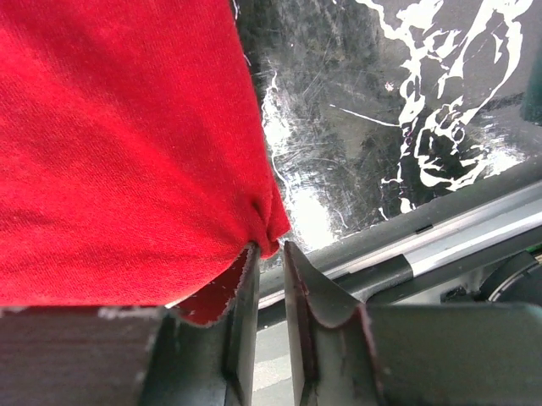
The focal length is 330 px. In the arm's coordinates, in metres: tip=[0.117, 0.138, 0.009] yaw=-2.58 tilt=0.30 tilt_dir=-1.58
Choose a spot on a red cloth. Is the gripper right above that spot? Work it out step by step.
Red cloth: pixel (138, 186)
Where the gripper would land: (269, 246)
Offset right in the picture ~ -0.047 m
Offset up in the picture ~ 0.041 m
Picture right, in the arm's axes = (cos(yaw), sin(yaw)) = (cos(-2.58), sin(-2.58)) = (-0.846, -0.533)
Picture up, in the arm's axes = (-sin(yaw), cos(yaw)) = (0.533, -0.846)
Move = offset right * picture right + offset up * picture up = -0.047 * (-0.846, -0.533) + 0.041 * (0.533, -0.846) = (0.062, -0.010) m
Goal = tip + move = (0.117, 0.138) + (0.062, -0.010) = (0.179, 0.128) m
Length of the move = sqrt(0.062**2 + (-0.010)**2) = 0.063 m
Lined up (within 0.02 m)? 0.063 >= 0.02, so no
